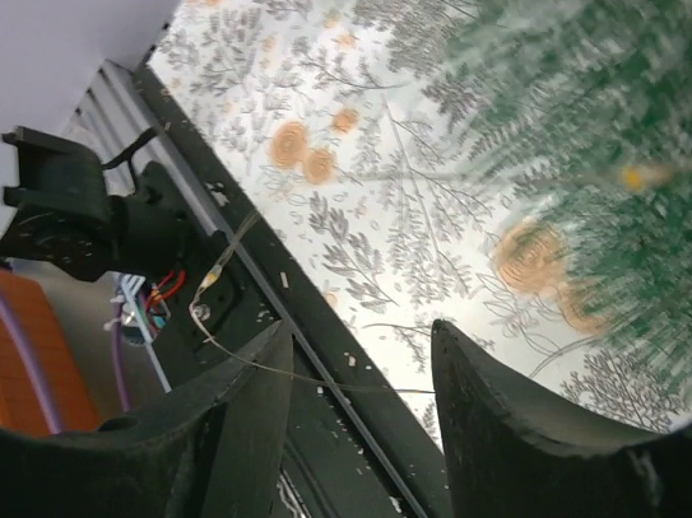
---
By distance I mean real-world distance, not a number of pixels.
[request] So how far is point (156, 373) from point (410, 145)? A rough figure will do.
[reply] Straight line: 30 centimeters.
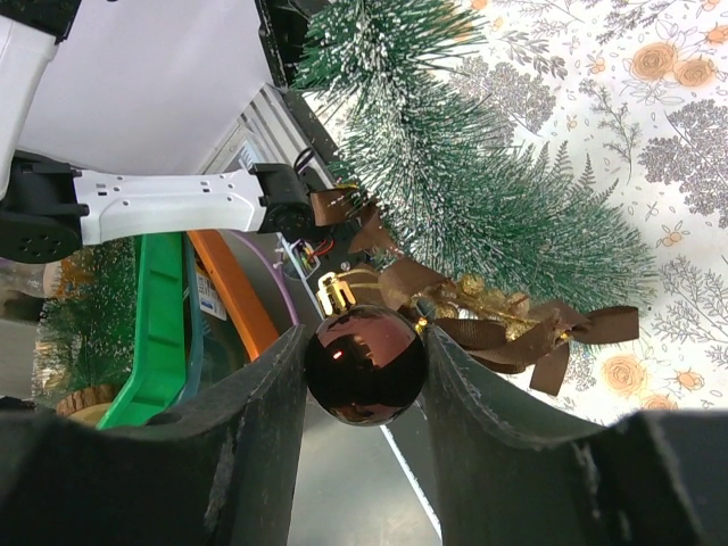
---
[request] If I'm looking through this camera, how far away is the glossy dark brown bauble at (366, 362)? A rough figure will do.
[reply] Somewhere near 13 centimeters.
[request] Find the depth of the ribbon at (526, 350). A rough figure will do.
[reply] 21 centimeters from the camera.
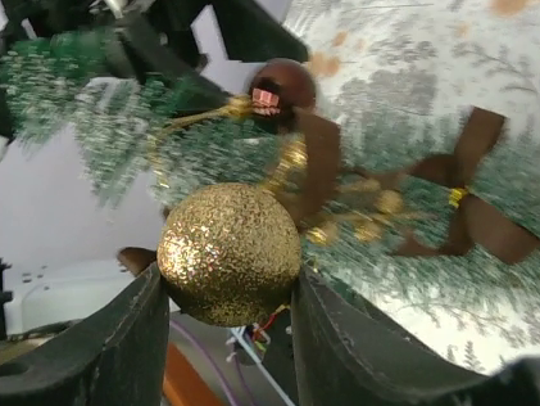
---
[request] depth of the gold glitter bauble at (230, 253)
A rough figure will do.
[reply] Around 12 centimeters.
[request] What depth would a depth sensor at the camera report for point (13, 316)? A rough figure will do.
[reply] Close to 49 centimeters.
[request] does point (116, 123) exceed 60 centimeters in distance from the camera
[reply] No.
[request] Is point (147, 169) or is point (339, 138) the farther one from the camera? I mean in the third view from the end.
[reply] That's point (147, 169).
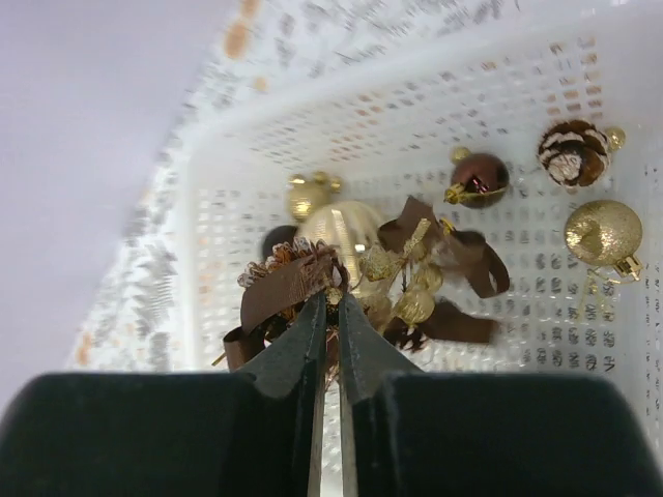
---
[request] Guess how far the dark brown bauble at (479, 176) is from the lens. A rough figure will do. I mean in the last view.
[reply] Looks like 26 centimeters.
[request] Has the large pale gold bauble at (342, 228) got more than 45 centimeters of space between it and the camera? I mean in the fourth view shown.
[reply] No.
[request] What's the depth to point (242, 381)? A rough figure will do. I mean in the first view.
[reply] The depth is 10 centimeters.
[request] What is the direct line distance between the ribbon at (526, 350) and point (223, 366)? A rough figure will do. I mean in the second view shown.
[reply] About 45 centimeters.
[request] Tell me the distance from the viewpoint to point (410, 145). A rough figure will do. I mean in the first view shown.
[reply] 33 centimeters from the camera.
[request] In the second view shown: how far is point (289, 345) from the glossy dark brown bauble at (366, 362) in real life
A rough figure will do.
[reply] About 2 centimeters apart.
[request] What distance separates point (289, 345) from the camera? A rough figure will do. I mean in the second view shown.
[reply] Around 13 centimeters.
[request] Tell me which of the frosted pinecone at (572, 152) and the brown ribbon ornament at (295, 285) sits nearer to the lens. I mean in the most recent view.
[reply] The brown ribbon ornament is nearer the lens.
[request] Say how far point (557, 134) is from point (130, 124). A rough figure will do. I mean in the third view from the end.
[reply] approx 66 centimeters
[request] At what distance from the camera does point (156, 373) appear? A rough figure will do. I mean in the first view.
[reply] Somewhere near 44 centimeters.
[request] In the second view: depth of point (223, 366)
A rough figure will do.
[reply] About 57 centimeters from the camera.
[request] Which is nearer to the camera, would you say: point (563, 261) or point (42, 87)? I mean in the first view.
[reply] Closer: point (563, 261)
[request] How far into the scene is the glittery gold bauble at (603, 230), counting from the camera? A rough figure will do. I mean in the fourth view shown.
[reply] The glittery gold bauble at (603, 230) sits about 22 centimeters away.
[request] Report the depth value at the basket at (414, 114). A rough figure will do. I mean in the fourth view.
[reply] The depth is 26 centimeters.
